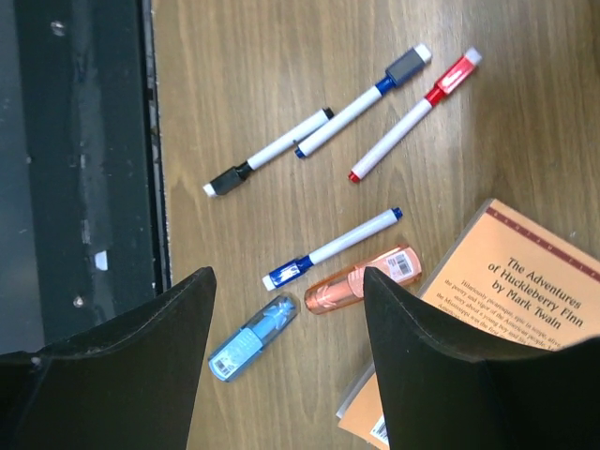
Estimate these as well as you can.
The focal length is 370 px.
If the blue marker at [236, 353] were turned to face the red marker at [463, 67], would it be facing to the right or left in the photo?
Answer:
Right.
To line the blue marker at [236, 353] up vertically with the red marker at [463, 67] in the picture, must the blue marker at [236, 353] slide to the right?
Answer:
Yes.
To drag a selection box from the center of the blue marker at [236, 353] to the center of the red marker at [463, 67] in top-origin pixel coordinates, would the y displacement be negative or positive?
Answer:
Negative.
